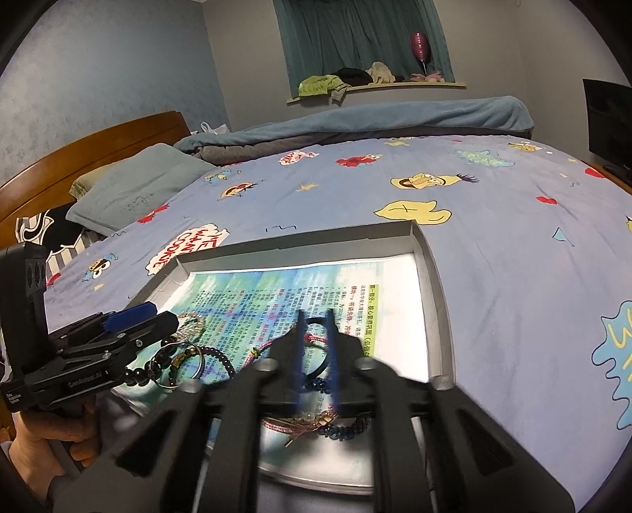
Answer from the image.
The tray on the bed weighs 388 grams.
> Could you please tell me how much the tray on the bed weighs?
The tray weighs 388 grams.
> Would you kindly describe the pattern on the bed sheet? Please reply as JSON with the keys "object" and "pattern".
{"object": "bed sheet", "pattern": "colourful cartoon prints with red hearts"}
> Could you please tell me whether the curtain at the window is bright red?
No, the curtain is teal.
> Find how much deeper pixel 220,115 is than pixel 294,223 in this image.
roughly 160.0 cm
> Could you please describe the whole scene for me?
The photo shows a bedroom with a bed covered in a light purple-blue sheet with cartoon prints, and pillows beside a wooden headboard. On the bed is a shallow grey-edged tray holding several bracelets, with a hand and black gripper parts in the foreground. A window with a teal curtain and a dark screen can be seen further back.
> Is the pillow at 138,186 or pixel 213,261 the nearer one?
pixel 213,261
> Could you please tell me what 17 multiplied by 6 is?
17 multiplied by 6 is 102.
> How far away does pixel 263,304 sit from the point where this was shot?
roughly 21.4 cm
